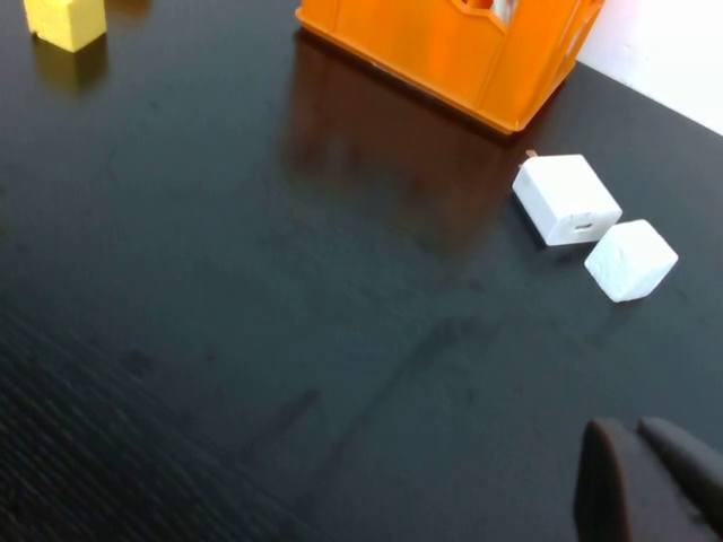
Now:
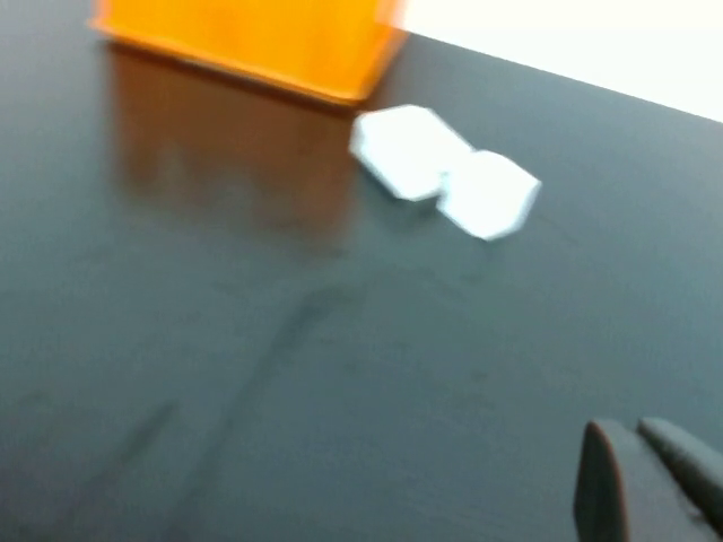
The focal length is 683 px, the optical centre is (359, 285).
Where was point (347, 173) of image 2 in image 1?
[496, 205]
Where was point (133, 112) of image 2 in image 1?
[316, 107]
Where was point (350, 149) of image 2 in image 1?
[504, 180]
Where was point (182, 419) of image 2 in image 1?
[321, 409]
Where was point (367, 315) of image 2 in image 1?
[492, 351]
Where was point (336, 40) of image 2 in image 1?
[514, 74]
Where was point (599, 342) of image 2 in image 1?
[703, 427]
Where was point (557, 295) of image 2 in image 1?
[673, 371]
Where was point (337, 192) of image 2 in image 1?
[484, 223]
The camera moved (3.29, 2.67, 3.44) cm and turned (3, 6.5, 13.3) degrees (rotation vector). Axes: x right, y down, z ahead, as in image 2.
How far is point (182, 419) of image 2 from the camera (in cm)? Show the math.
Same point in image 1: (321, 409)
Lens distortion: small
Corrected for the turn = (321, 409) rotated by (-3, -6.5, -13.3) degrees = (277, 462)
Parallax in x = 277 - 182 = 95 px
Pixels from centre = 277 - 359 = -82 px
Depth = (focal length · move right - pixels from centre · move ahead) / parallax = (683 · 3.29 - (-82) · 3.44) / 95 = (2247.07 - (-282.08)) / 95 = 2529.15 / 95 = 26.6 cm
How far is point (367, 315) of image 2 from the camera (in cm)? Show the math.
Same point in image 1: (492, 351)
Lens distortion: small
Corrected for the turn = (492, 351) rotated by (-3, -6.5, -13.3) degrees = (430, 362)
Parallax in x = 430 - 367 = 63 px
Pixels from centre = 430 - 359 = 71 px
Depth = (focal length · move right - pixels from centre · move ahead) / parallax = (683 · 3.29 - 71 · 3.44) / 63 = (2247.07 - 244.24) / 63 = 2002.83 / 63 = 31.8 cm
